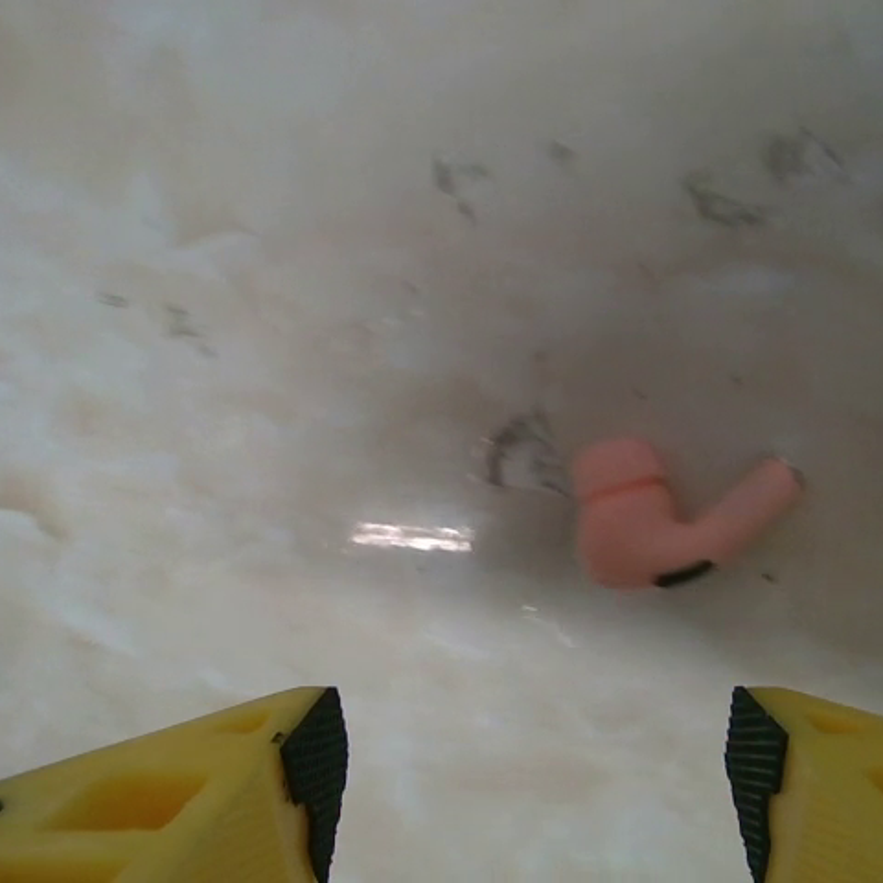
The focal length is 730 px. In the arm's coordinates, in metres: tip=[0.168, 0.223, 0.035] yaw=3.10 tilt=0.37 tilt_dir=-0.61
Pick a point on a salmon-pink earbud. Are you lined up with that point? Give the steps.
Salmon-pink earbud: pixel (637, 543)
Spot straight below the gripper: (586, 628)
Gap right in the image ~ 0.009 m
Gap up in the image ~ 0.019 m
Image right, in the arm's axes = (cos(yaw), sin(yaw)) = (cos(3.10), sin(3.10)) = (-0.999, 0.042)
Image up, in the arm's axes = (-sin(yaw), cos(yaw)) = (-0.042, -0.999)
Move = gap right * image right + gap up * image up = 0.009 * (-0.999, 0.042) + 0.019 * (-0.042, -0.999) = (-0.010, -0.019) m
Goal = tip + move = (0.168, 0.223) + (-0.010, -0.019) = (0.158, 0.204) m
Distance to move = sqrt((-0.010)**2 + (-0.019)**2) = 0.021 m
Lined up (within 0.02 m)? 0.021 >= 0.02, so no
